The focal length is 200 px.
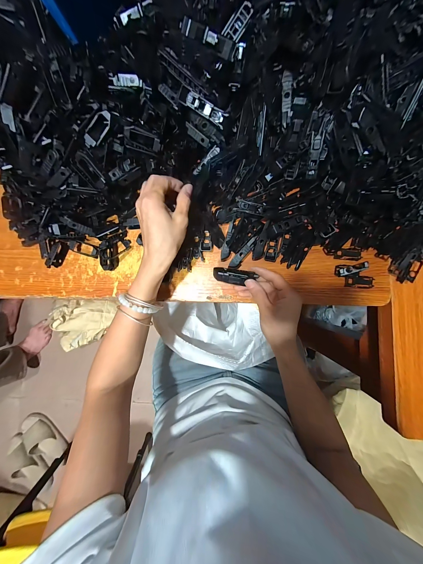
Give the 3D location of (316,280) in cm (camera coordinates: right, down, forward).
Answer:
(17.1, -0.3, 32.6)

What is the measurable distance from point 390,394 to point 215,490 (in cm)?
30.7

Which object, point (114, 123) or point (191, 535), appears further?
point (114, 123)

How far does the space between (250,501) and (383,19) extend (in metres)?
0.54

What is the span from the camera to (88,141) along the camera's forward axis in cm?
26.4

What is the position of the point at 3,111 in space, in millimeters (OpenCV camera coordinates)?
(-258, -212, 247)

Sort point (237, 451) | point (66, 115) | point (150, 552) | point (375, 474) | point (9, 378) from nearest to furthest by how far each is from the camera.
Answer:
point (150, 552)
point (237, 451)
point (66, 115)
point (375, 474)
point (9, 378)

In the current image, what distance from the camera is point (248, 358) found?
0.39 meters

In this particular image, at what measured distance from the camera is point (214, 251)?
0.34m

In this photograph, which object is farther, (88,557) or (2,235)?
(2,235)

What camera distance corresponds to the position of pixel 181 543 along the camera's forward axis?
0.512ft

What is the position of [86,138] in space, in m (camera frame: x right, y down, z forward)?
(-0.164, -0.189, 0.263)

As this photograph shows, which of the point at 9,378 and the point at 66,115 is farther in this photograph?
the point at 9,378

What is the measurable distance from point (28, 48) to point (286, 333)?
0.47 metres

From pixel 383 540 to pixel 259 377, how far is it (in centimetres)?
22.9

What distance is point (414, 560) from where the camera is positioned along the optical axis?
0.17 m

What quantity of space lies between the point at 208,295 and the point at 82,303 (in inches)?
24.94

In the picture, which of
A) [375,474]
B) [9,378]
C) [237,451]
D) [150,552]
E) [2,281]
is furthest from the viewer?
[9,378]

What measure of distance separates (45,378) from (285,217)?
1.22m

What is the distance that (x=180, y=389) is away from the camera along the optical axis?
1.309 feet

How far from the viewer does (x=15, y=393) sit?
2.945 feet

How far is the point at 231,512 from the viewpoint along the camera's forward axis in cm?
17.8

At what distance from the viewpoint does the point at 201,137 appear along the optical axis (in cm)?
29.2
